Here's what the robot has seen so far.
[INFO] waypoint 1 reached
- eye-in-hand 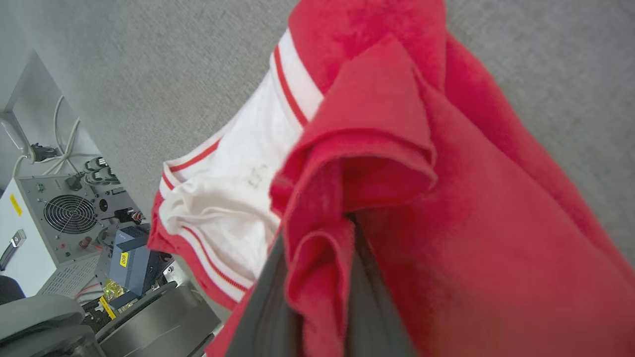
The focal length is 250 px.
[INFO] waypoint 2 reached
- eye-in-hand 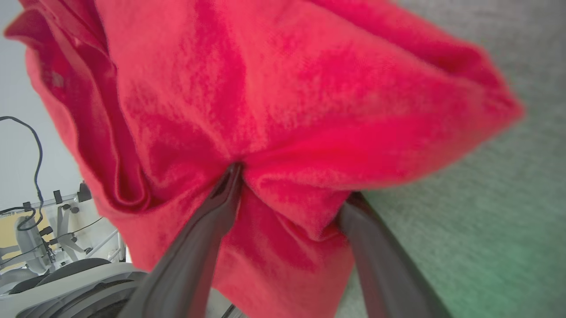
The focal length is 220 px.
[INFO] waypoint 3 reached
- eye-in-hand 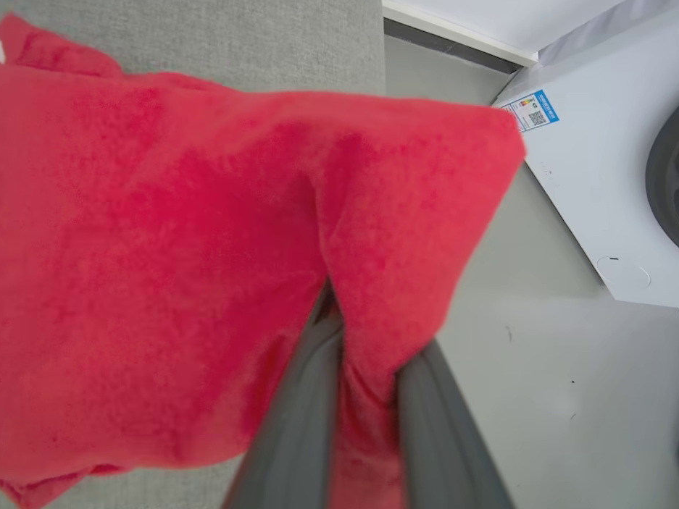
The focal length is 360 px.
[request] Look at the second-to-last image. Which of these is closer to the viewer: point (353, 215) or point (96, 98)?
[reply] point (353, 215)
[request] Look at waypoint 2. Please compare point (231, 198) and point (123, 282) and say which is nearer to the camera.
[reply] point (231, 198)
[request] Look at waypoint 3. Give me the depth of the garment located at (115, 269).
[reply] 0.144 m
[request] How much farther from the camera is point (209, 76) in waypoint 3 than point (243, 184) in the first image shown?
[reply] 0.055 m
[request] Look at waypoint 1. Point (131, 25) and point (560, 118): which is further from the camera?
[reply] point (131, 25)
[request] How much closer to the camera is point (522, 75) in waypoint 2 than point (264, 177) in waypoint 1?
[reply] 0.067 m
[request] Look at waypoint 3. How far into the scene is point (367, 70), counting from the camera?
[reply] 0.222 m
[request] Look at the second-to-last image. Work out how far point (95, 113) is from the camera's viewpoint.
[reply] 0.125 m
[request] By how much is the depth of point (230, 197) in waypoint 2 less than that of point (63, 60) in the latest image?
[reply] 0.054 m
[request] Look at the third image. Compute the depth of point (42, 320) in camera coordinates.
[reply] 0.141 m
